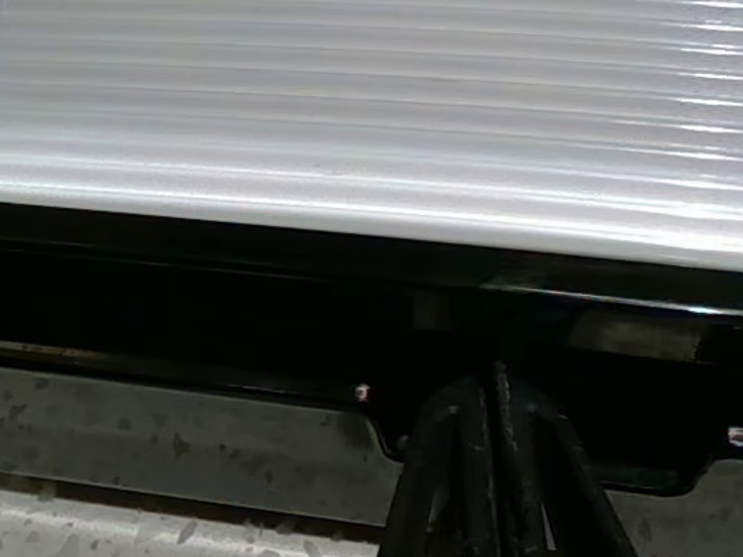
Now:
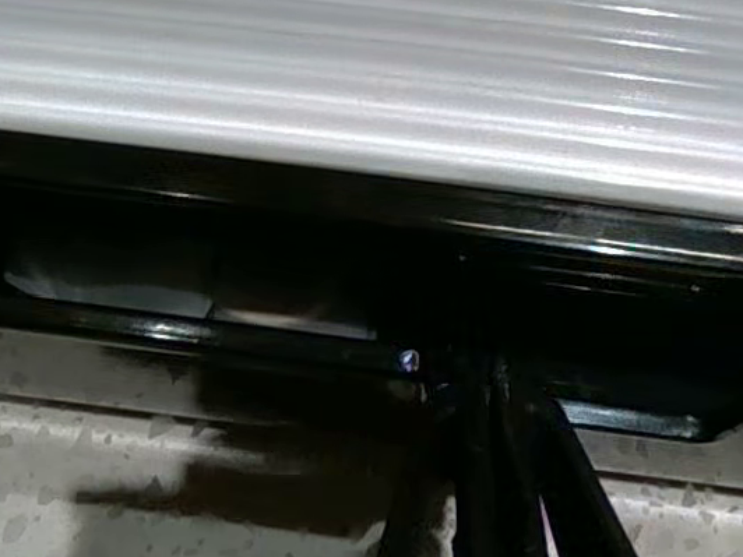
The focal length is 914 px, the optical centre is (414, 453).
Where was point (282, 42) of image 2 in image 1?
[253, 129]
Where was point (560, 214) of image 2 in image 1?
[507, 265]
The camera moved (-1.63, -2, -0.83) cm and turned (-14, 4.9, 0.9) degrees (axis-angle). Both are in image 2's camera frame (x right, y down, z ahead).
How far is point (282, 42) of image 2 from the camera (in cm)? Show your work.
Same point in image 1: (253, 129)
Lens distortion: small
With the camera's turn undone = (253, 129) rotated by (14, -4.9, -0.9) degrees = (136, -159)
Parallax in y = -159 - 42 = -201 px
Pixels from centre = -159 - 453 = -612 px
Depth = (focal length × move down - pixels from centre × move ahead) / parallax = (914 × (-2) - (-612) × (-0.83)) / (-201) = (-1828 - 507.96) / (-201) = -2335.96 / (-201) = 11.6 cm
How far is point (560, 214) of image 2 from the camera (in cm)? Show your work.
Same point in image 1: (507, 265)
Lens distortion: small
With the camera's turn undone = (507, 265) rotated by (14, -4.9, -0.9) degrees = (428, 15)
Parallax in y = 15 - 214 = -199 px
Pixels from centre = 15 - 453 = -438 px
Depth = (focal length × move down - pixels from centre × move ahead) / parallax = (914 × (-2) - (-438) × (-0.83)) / (-199) = (-1828 - 363.54) / (-199) = -2191.54 / (-199) = 11.0 cm
